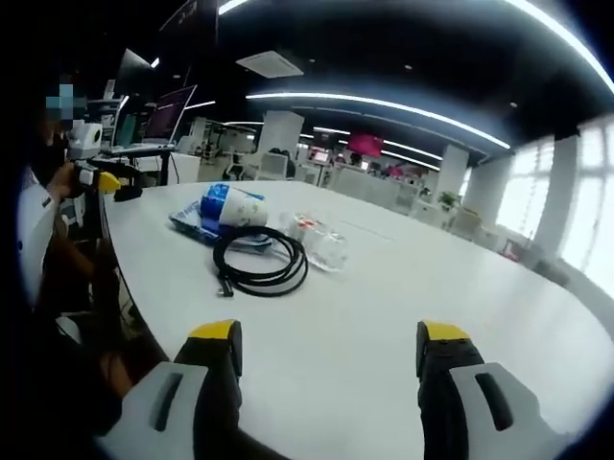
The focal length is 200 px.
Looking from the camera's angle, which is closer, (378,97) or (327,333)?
(327,333)

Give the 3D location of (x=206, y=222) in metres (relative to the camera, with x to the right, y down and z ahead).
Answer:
(-0.220, -0.020, 0.327)

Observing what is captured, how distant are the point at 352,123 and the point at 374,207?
4945 millimetres

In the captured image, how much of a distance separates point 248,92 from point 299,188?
4767mm

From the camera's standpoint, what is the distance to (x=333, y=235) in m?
0.332

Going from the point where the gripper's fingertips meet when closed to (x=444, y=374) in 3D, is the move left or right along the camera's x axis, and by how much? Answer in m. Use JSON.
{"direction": "right", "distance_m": 0.035}

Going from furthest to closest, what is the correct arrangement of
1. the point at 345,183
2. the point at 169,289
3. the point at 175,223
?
the point at 345,183
the point at 175,223
the point at 169,289

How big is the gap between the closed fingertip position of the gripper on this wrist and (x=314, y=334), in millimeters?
83

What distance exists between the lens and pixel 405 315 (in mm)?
251

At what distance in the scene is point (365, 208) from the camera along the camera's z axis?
95.3cm

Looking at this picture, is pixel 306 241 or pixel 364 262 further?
pixel 364 262

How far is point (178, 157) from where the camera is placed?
1534mm

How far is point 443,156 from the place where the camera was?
187.62 inches

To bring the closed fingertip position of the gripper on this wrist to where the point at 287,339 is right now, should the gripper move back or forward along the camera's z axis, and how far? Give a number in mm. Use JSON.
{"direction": "forward", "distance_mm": 47}

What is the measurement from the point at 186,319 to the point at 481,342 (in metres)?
0.379

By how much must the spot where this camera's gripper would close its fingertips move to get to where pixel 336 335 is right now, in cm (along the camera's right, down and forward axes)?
(-0.1, 5.2, 6.8)

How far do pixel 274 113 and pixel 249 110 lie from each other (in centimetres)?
72.1

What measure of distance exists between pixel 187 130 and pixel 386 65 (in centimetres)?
513.2

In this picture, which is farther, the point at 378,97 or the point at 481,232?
the point at 378,97

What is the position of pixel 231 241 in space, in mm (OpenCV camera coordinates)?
(-156, 13, 309)

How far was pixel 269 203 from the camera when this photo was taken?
24.64 inches

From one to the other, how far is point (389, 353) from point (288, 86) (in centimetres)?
503.1

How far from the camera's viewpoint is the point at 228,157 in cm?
478.1

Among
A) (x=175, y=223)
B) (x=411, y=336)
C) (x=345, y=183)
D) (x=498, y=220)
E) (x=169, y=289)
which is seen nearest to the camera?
(x=169, y=289)

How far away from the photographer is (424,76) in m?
2.122

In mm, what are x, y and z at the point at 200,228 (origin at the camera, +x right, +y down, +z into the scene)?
(-210, -9, 291)

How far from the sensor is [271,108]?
15.392ft
